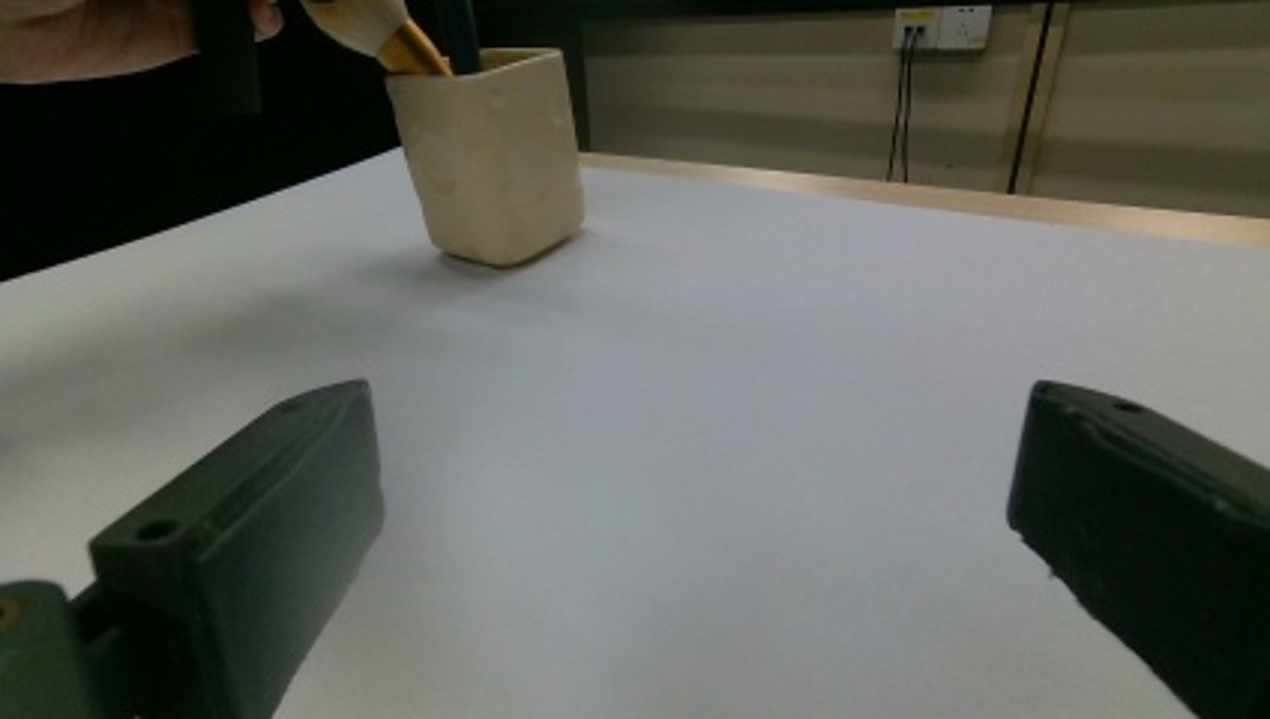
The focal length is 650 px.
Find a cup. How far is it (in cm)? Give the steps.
Position in the image: (486, 121)
Edges: (475, 75), (525, 263)
Size in pixels = sqrt((525 - 475)^2 + (263 - 75)^2) = 195 px
Physical size ≈ 10.4 cm
Depth = focal length * physical size / size in pixels = 650 * 10.4 / 195 = 34.7 cm
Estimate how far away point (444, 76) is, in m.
0.360
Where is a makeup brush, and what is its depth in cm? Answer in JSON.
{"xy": [399, 37], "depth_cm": 34.4}
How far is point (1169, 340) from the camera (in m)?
0.260
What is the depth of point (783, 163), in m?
1.551
